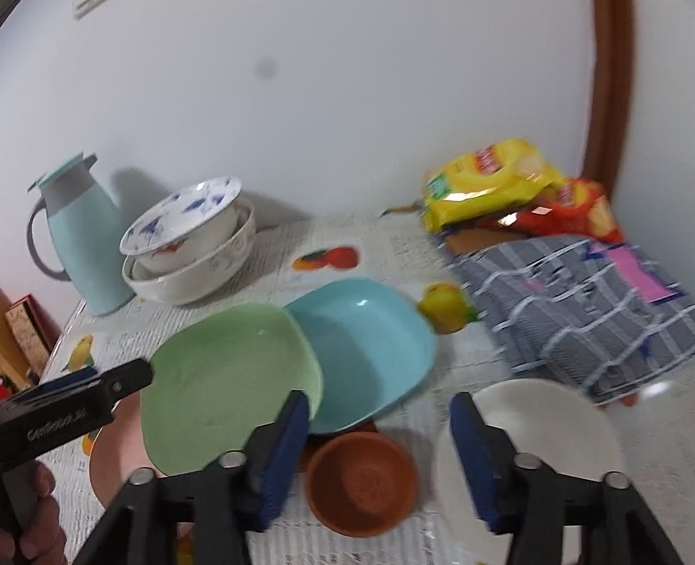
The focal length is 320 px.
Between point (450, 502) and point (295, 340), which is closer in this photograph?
point (450, 502)

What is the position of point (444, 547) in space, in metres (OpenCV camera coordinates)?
(0.059, 0.169, 0.147)

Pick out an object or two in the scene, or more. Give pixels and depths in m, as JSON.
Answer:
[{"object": "green plate", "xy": [223, 379], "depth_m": 0.241}, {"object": "large white bowl", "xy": [194, 269], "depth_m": 0.318}, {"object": "folded checked cloth", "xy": [582, 305], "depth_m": 0.246}, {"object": "small brown bowl", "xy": [363, 483], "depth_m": 0.187}, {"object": "blue plate", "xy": [363, 341], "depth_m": 0.284}]

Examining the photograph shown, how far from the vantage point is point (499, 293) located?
253mm

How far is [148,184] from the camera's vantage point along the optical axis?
0.439 m

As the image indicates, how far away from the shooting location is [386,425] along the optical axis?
22.5cm

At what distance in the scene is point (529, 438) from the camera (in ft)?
0.562

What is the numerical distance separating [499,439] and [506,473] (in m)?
0.014

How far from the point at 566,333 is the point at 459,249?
0.618 ft

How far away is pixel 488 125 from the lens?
17.04 inches

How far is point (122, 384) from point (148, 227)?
0.331 m

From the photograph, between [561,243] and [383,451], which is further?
[561,243]

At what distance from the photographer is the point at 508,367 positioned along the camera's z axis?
0.806 feet

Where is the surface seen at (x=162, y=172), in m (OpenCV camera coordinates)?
(-0.298, -0.182, 0.432)

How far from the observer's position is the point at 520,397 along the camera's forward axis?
17.4cm

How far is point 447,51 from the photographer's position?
36.2 centimetres

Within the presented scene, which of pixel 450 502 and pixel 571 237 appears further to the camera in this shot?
pixel 571 237
